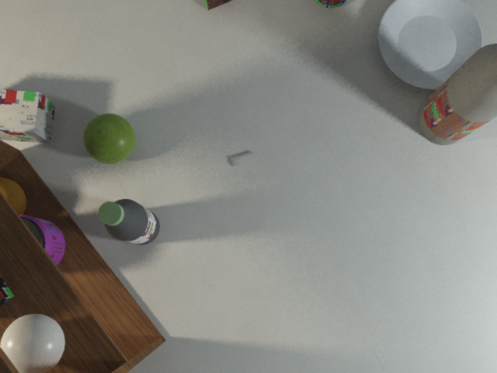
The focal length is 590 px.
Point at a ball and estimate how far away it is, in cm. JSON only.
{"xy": [33, 343], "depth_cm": 62.2}
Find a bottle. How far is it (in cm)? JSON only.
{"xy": [129, 221], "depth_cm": 81.1}
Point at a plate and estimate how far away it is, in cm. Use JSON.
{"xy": [429, 40], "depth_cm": 103.0}
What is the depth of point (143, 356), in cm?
76.1
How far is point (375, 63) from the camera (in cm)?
102.8
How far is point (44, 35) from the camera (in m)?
1.04
